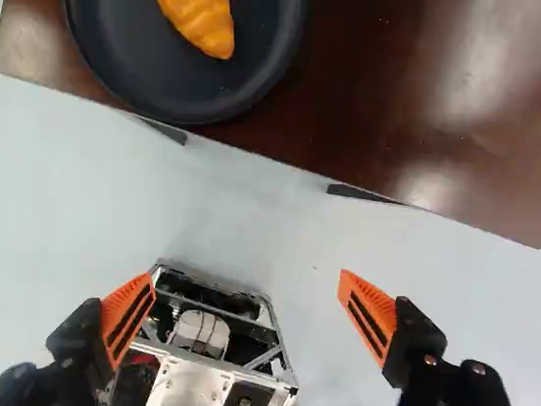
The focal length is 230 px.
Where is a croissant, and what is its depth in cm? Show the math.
Location: (200, 20)
Edge pixels: (170, 22), (232, 22)
Size in the image = 232 - 170 = 62 px
True size: about 6.2 cm
Distance = focal length * true size / size in the image = 230 * 6.2 / 62 = 23.0 cm
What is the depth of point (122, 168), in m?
0.915
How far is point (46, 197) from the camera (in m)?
0.931
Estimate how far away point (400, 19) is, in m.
0.266
